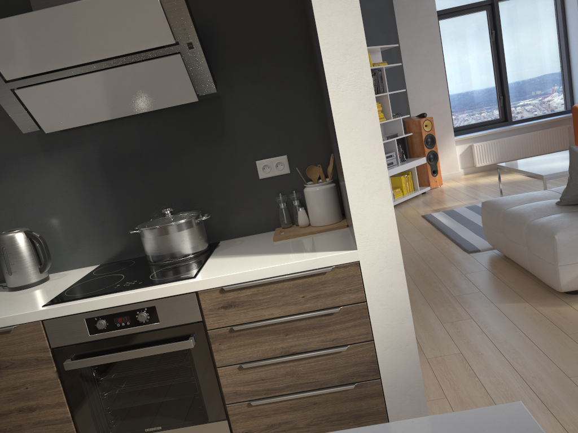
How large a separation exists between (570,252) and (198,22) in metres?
2.35

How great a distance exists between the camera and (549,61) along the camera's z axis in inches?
303

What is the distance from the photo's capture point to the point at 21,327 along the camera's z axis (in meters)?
1.87

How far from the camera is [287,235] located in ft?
7.15

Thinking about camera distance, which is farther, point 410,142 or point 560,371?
point 410,142

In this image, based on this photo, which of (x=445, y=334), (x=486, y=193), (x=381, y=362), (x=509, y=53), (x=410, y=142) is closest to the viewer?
(x=381, y=362)

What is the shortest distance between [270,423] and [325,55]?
4.47 ft

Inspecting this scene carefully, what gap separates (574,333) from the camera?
8.41ft

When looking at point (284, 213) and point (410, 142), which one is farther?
point (410, 142)

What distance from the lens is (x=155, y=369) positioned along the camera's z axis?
1889 mm

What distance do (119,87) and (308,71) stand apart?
0.82 m

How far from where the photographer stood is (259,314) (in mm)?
1831

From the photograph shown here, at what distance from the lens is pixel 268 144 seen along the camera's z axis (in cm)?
231

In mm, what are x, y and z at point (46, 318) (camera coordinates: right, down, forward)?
(-904, 381, 1861)

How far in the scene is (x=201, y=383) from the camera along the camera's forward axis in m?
1.89

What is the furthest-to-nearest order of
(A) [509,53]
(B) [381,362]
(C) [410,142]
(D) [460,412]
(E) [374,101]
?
(A) [509,53]
(C) [410,142]
(B) [381,362]
(E) [374,101]
(D) [460,412]

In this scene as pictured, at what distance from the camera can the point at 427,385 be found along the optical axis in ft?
7.78

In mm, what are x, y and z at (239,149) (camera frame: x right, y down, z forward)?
(-231, -312, 2318)

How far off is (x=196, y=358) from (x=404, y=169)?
517 cm

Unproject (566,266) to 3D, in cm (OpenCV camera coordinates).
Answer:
(159, 29, 286)

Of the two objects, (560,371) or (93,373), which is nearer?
(93,373)

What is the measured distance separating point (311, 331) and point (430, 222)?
3749mm

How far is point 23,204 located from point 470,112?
23.1 ft
